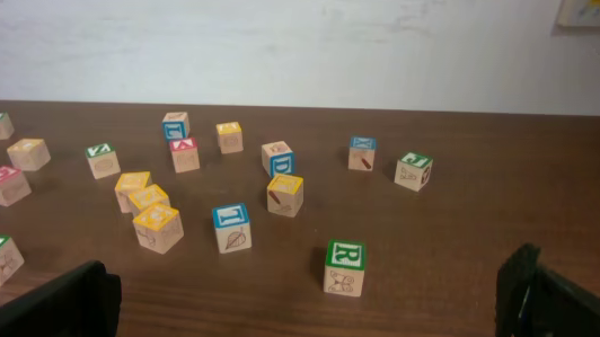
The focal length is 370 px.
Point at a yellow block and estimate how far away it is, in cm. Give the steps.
Position in the image: (285, 184)
Opposite edges: (272, 181), (299, 185)
Span in the image = sqrt((299 - 272)**2 + (185 - 181)**2) = 27 px
Actual span ~ 2.8 cm
Distance = focal length * actual span / span in the image = 370 * 2.8 / 27 = 38.4 cm
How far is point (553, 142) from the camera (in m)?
0.53
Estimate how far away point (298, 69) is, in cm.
61.2
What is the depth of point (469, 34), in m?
0.58
